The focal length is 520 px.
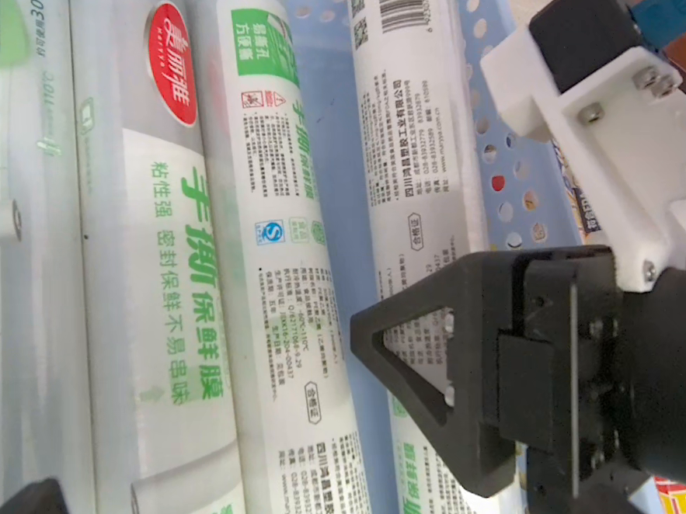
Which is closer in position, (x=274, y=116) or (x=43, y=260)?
(x=43, y=260)

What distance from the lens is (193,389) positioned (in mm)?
178

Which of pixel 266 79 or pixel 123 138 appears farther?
pixel 266 79

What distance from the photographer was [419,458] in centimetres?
20.4

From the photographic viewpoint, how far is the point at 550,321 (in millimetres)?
144

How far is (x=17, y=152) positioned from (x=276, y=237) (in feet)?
0.307

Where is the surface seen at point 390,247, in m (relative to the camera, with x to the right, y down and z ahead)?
(0.018, -0.004, 0.208)

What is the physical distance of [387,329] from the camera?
0.191 meters

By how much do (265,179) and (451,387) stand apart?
0.102 meters

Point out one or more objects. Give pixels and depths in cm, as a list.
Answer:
- white roll (408, 97): 20.6 cm

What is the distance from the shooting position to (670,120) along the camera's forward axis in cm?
15.5

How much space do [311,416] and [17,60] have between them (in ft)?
0.518

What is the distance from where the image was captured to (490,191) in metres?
0.267

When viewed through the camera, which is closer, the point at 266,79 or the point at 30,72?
the point at 30,72

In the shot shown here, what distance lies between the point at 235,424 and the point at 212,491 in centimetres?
2.6

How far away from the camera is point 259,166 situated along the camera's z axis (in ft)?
0.689

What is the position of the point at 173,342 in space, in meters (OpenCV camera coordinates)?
(-0.058, 0.026, 0.178)

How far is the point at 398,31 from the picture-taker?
0.688 ft
